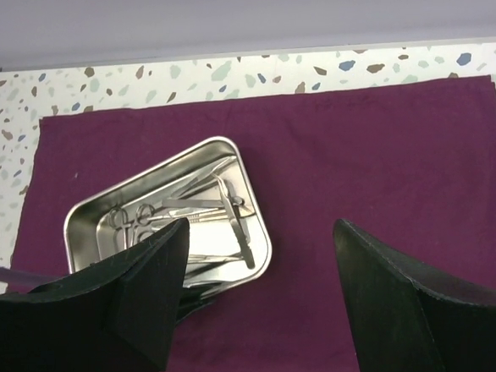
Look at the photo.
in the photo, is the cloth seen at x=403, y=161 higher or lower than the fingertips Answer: In the photo, the cloth seen at x=403, y=161 appears higher than the fingertips.
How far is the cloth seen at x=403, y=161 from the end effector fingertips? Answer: It measures 24.6 cm.
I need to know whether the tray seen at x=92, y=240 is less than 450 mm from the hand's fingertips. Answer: Yep
